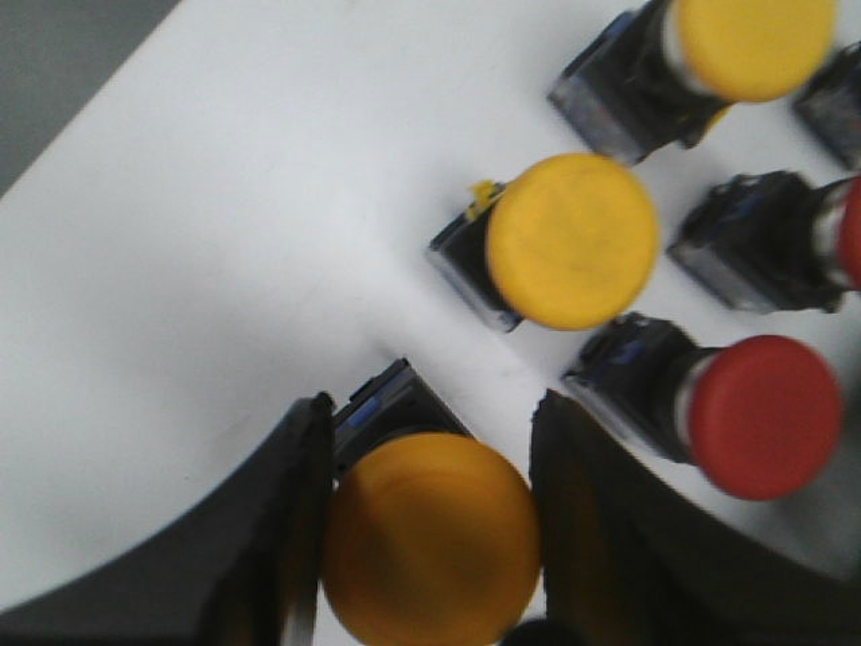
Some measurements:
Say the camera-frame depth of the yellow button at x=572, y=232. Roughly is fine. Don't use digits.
six inches
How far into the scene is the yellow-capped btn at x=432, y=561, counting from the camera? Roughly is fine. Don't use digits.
four inches
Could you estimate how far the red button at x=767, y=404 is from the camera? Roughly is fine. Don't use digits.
six inches
